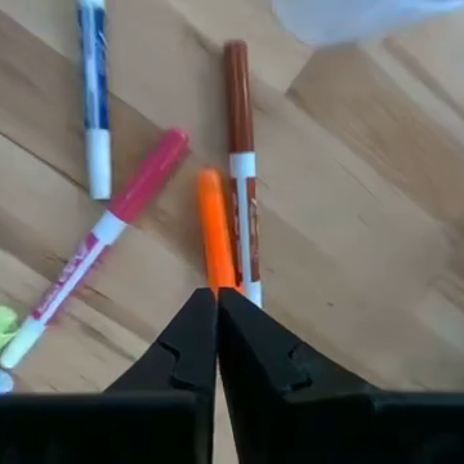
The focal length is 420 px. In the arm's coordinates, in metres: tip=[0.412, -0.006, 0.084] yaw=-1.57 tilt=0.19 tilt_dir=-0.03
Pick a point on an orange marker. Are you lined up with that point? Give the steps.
Orange marker: at (212, 231)
Spot straight below the gripper: (199, 242)
Gap right in the image ≈ 0.005 m
Gap up in the image ≈ 0.005 m
Image right, in the arm's axes = (cos(yaw), sin(yaw)) = (cos(-1.57), sin(-1.57)) = (0.001, -1.000)
Image up, in the arm's axes = (-sin(yaw), cos(yaw)) = (1.000, 0.001)
Move = gap right × image right + gap up × image up = 0.005 × (0.001, -1.000) + 0.005 × (1.000, 0.001) = (0.005, -0.005) m
New position = tip + move = (0.412, -0.006) + (0.005, -0.005) = (0.417, -0.011) m
Length of the move = √(0.005² + (-0.005)²) = 0.007 m
Lined up (within 0.02 m)? 0.007 < 0.02, so yes
